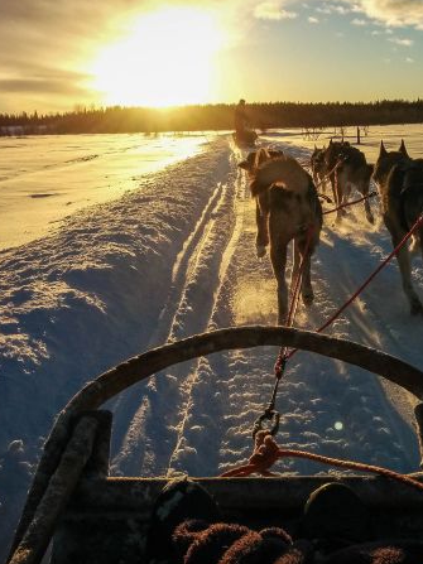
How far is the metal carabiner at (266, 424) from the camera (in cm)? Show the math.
Edge pixels: (271, 406), (271, 435)
Actual size ≈ 18.0 cm
Size in the image = 435 − 406 = 29 px
Focal length ≈ 500 px
Distance = focal length × actual size ÷ size in the image = 500 × 18.0 ÷ 29 = 310.3 cm
